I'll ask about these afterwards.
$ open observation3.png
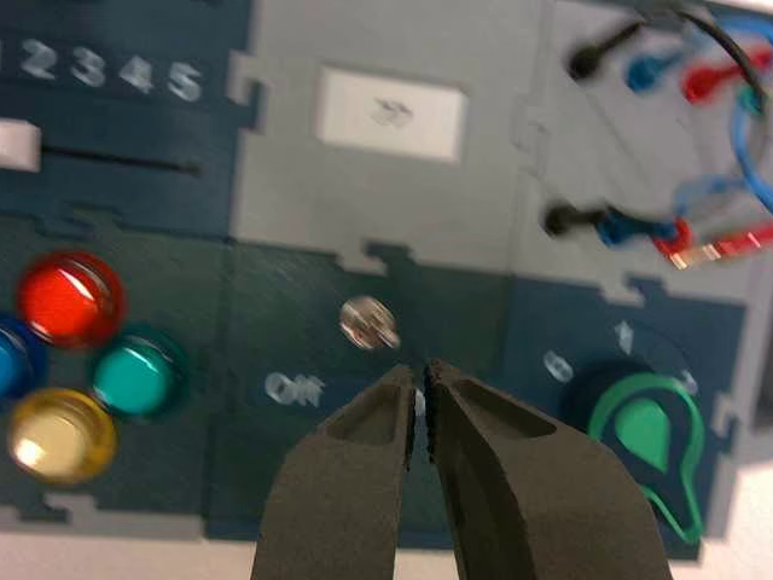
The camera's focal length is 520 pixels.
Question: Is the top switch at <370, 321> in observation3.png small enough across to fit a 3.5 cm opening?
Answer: yes

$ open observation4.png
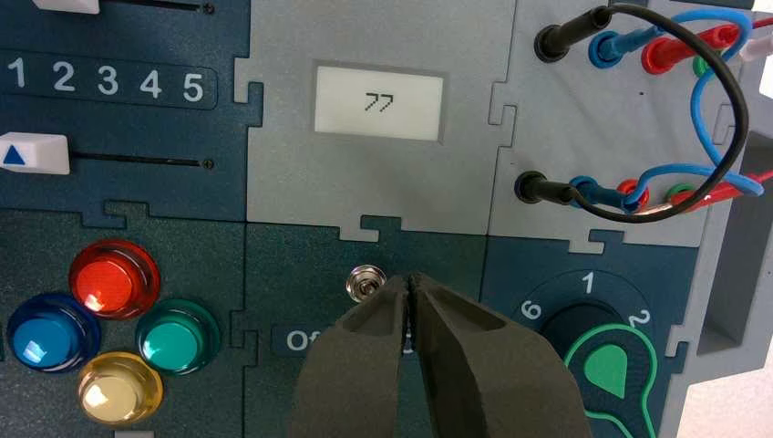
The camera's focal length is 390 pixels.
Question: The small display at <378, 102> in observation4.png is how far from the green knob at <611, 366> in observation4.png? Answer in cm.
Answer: 14.1 cm

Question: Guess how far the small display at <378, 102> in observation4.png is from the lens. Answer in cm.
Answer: 15.1 cm

